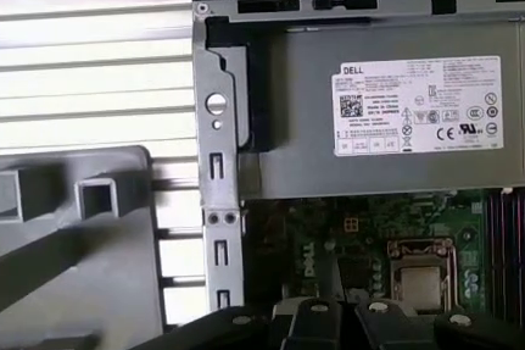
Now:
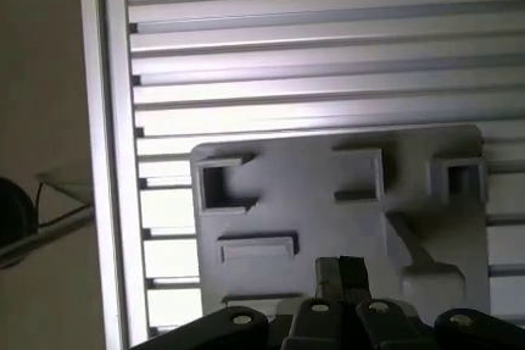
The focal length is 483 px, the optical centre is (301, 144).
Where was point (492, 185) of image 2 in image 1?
[158, 202]
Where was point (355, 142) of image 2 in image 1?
[22, 162]
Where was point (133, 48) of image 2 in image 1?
out of view
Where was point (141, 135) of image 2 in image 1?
out of view
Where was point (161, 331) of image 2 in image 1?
out of view
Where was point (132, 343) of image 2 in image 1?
out of view
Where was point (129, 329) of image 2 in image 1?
out of view
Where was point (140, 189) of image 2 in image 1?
out of view
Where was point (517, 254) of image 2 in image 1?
[186, 266]
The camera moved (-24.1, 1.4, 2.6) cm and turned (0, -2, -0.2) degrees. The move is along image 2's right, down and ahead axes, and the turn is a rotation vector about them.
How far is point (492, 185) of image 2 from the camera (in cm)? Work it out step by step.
In image 1: (158, 202)
Lens distortion: small
Corrected for the turn = (158, 202) rotated by (0, 2, 0.2) degrees = (176, 201)
Disparity in x = 176 − 492 = -316 px
Pixels from centre = 176 − 301 = -125 px
Depth = (focal length × move right − pixels from centre × move ahead) / disparity = (483 × (-24.1) − (-125) × 2.6) / (-316) = (-11640.3 − (-325)) / (-316) = -11315.3 / (-316) = 35.8 cm
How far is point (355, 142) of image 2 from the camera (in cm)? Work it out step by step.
In image 1: (22, 162)
Lens distortion: small
Corrected for the turn = (22, 162) rotated by (0, 2, 0.2) degrees = (44, 161)
Disparity in x = 44 − 355 = -311 px
Pixels from centre = 44 − 301 = -257 px
Depth = (focal length × move right − pixels from centre × move ahead) / disparity = (483 × (-24.1) − (-257) × 2.6) / (-311) = (-11640.3 − (-668.2)) / (-311) = -10972.1 / (-311) = 35.3 cm
